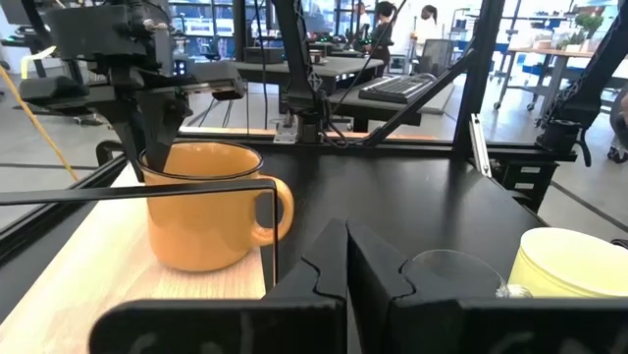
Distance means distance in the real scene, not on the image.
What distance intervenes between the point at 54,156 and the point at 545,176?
324.6 cm

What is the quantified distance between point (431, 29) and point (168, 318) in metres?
4.29

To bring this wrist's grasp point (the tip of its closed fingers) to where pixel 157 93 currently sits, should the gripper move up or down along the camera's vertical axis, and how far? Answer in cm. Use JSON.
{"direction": "up", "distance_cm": 9.3}

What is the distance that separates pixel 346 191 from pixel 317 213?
0.302ft

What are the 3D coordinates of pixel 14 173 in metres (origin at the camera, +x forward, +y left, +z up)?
(2.288, 2.198, 0.049)

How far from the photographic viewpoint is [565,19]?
11.307ft

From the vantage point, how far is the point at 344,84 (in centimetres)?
106.5

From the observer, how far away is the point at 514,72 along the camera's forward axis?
12.298ft

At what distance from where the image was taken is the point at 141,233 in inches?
13.58

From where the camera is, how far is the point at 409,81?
1.13 m

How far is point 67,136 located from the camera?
2.96m

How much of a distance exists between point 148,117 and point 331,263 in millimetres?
259

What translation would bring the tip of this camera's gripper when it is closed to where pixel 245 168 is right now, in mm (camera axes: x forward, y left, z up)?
(198, 78, 30)

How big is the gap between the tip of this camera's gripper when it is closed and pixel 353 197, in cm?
42.2

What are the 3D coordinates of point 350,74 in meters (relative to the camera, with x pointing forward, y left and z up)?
(1.078, -0.116, 0.359)

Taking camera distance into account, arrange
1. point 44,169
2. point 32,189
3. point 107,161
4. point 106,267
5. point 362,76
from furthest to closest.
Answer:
point 44,169 > point 32,189 > point 362,76 > point 107,161 > point 106,267

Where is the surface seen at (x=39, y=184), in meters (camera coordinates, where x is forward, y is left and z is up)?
(2.164, 1.906, -0.028)

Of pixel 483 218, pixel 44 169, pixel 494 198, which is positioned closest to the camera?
pixel 483 218

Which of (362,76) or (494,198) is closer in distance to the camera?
(494,198)

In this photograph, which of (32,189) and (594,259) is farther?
(32,189)

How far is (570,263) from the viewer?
25.7 centimetres

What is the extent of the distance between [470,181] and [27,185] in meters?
2.73

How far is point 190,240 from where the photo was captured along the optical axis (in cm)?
28.4

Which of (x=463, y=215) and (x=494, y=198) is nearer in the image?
(x=463, y=215)

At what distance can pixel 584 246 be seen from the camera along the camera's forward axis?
0.27 metres

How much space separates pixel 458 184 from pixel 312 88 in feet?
1.14

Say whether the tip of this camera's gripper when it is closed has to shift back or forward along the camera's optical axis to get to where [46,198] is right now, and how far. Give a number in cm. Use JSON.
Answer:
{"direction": "forward", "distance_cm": 3.7}
